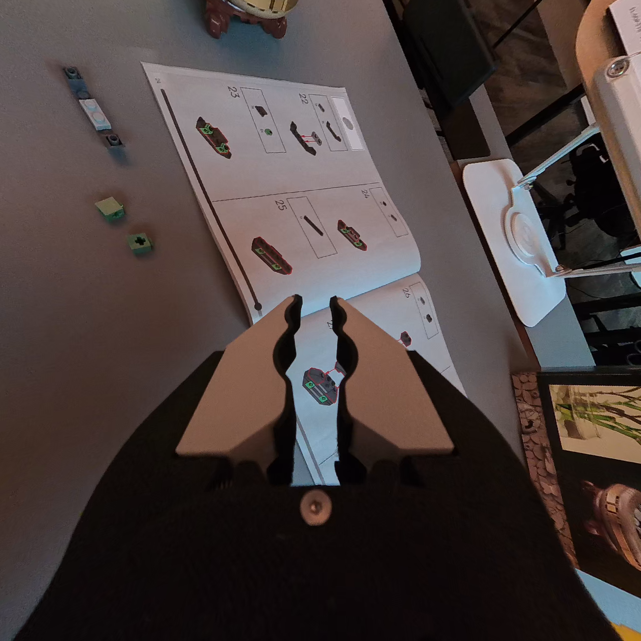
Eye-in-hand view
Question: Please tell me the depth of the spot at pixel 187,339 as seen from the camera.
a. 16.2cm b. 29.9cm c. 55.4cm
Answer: a.

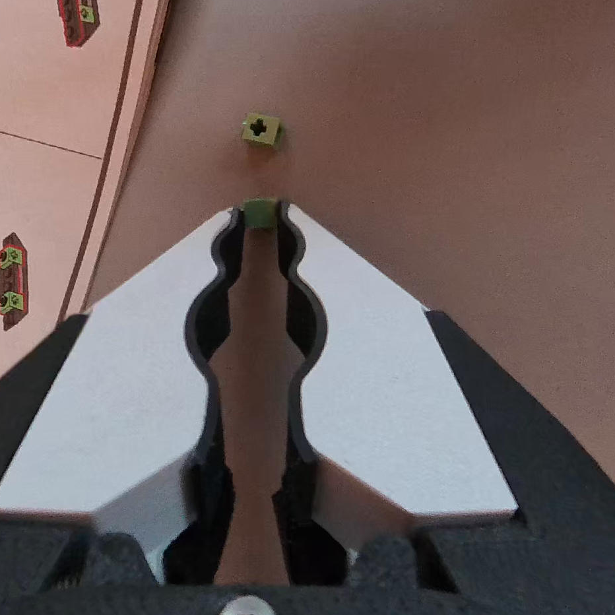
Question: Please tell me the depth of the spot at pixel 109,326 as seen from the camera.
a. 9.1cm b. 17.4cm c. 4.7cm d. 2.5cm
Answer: a.

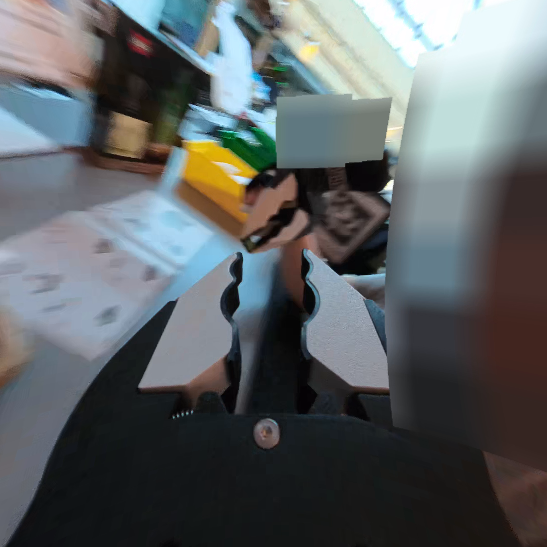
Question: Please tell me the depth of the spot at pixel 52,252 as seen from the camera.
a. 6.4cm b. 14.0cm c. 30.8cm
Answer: c.

